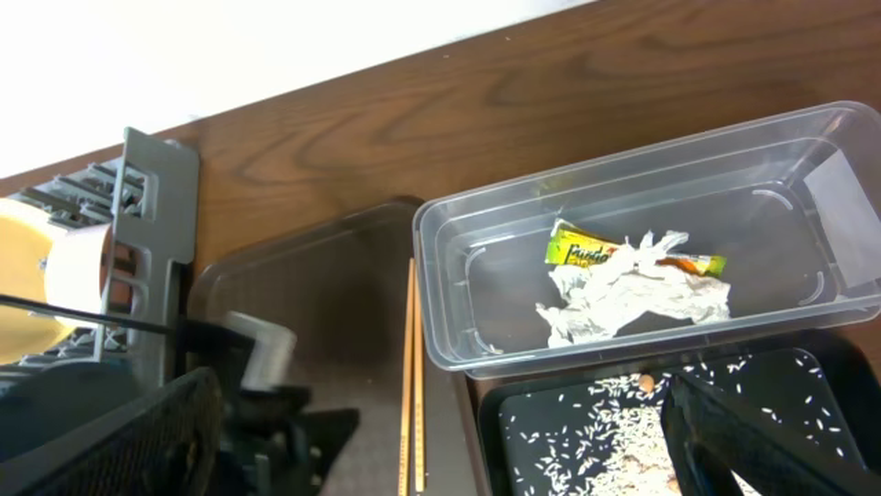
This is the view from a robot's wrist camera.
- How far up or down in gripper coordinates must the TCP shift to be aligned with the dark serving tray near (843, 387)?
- Go 15.5cm down.
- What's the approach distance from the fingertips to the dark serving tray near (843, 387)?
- Close to 17.9cm.
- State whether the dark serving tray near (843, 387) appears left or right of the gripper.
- Going by the photo, right.
